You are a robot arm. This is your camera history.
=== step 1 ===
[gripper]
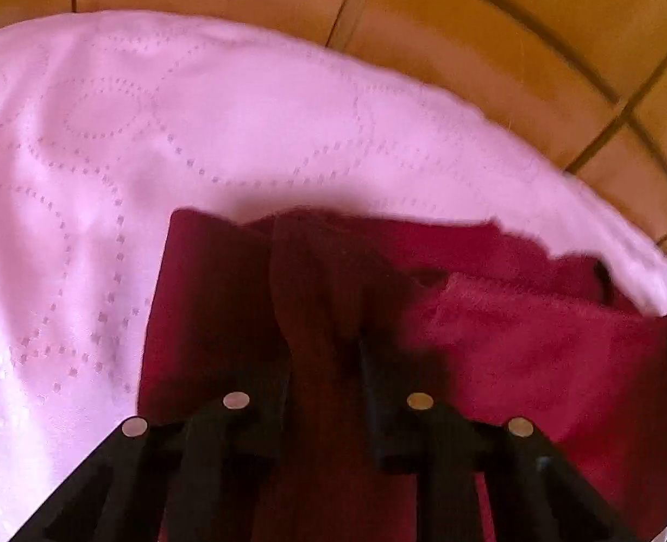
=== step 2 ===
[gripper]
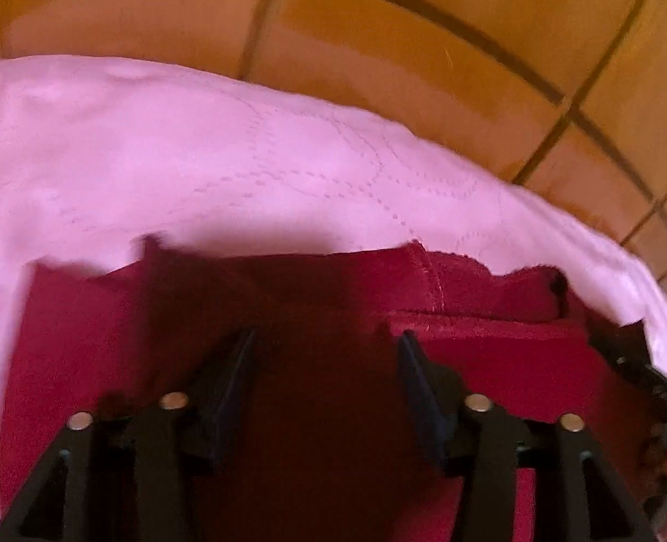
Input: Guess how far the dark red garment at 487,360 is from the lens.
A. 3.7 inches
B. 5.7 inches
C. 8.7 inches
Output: B
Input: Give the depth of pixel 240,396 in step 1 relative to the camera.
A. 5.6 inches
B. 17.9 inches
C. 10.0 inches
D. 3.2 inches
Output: D
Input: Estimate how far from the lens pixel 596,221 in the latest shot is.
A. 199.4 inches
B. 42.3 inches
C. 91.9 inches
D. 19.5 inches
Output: D
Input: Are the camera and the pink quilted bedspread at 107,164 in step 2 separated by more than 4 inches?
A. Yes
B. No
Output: A
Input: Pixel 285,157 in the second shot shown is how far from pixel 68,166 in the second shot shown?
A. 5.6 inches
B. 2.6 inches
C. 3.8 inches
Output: A
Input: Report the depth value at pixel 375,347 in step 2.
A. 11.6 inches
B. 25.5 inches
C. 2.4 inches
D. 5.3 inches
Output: D
